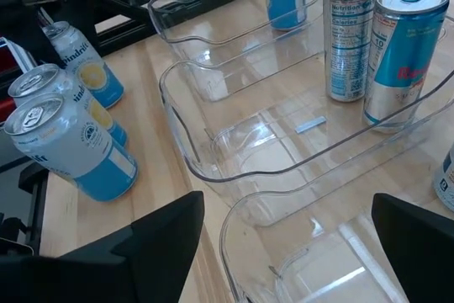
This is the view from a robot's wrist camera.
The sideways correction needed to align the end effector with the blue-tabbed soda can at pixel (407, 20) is 0.096 m to the right.
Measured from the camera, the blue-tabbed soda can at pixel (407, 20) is 0.202 m away.
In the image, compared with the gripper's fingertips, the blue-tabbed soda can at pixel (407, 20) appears higher.
